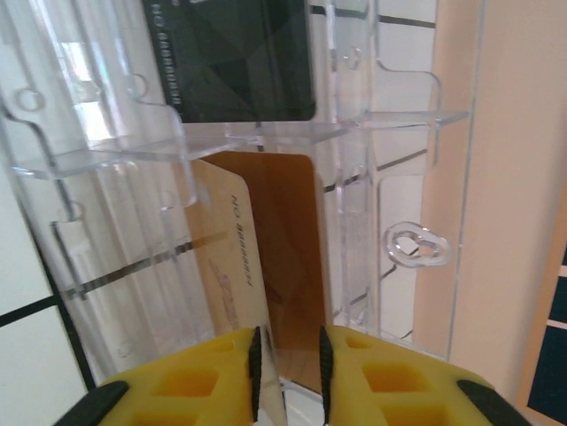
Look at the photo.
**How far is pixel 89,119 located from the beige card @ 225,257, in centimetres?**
6.5 cm

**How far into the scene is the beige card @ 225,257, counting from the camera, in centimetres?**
11.2 cm

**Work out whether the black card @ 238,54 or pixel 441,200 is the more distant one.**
pixel 441,200

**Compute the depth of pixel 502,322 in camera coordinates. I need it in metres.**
0.350 m

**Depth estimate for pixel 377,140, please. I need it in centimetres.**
25.1 cm

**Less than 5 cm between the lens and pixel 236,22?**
nope

